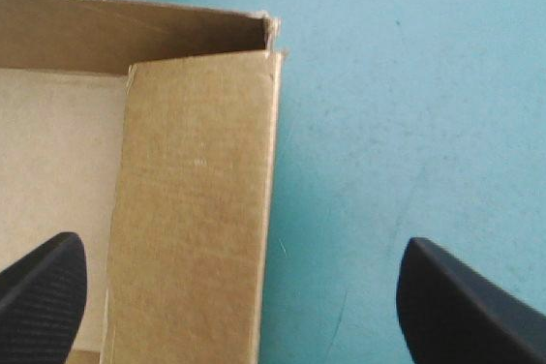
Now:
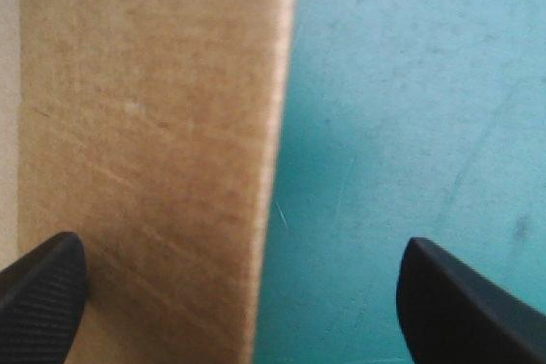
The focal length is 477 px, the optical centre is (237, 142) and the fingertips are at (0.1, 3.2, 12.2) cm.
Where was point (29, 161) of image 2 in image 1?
[124, 203]
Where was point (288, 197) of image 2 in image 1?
[286, 235]
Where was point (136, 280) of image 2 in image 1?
[200, 250]
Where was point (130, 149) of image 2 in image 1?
[197, 183]
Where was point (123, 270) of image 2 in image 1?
[191, 247]
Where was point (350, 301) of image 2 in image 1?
[332, 307]
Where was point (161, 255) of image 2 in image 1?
[215, 231]
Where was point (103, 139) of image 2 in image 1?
[180, 181]
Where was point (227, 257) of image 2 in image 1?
[251, 220]
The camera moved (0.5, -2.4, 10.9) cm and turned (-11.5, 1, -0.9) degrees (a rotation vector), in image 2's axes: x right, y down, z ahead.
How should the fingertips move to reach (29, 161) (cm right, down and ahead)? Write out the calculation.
Match in image 1: (124, 203)
Lens distortion: small
With the camera's turn undone = (124, 203) rotated by (11.5, -1, 0.9) degrees = (116, 105)
Parallax in x = 116 - 29 = 87 px
Pixels from centre = 116 - 237 = -121 px
Depth = (focal length * move right - pixels from centre * move ahead) / parallax = (477 * 0.5 - (-121) * 10.9) / 87 = (238.5 - (-1318.9)) / 87 = 1557.4 / 87 = 17.9 cm
Right of the camera = (x - centre x) * depth / focal length = (29 - 237) * 17.9 / 477 = -7.8 cm
Down from the camera = (y - centre y) * depth / focal length = (161 - 142) * 17.9 / 477 = 0.7 cm
Offset = (right, down, depth) - fingertips = (-7.8, 0.7, 17.9) - (0.1, 3.2, 12.2) = (-7.9, -2.5, 5.7) cm
Between the fingers? no
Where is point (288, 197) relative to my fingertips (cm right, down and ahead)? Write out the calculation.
Match in image 1: (286, 235)
Lens distortion: small
With the camera's turn undone = (286, 235) rotated by (11.5, -1, 0.9) degrees = (276, 139)
Parallax in y = 139 - 197 = -58 px
Pixels from centre = 139 - 142 = -3 px
Depth = (focal length * move down - pixels from centre * move ahead) / parallax = (477 * (-2.4) - (-3) * 10.9) / (-58) = (-1144.8 - (-32.7)) / (-58) = -1112.1 / (-58) = 19.2 cm
Right of the camera = (x - centre x) * depth / focal length = (288 - 237) * 19.2 / 477 = 2.1 cm
Down from the camera = (y - centre y) * depth / focal length = (197 - 142) * 19.2 / 477 = 2.2 cm
Offset = (right, down, depth) - fingertips = (2.1, 2.2, 19.2) - (0.1, 3.2, 12.2) = (2.0, -1.0, 7.0) cm
Between the fingers? no
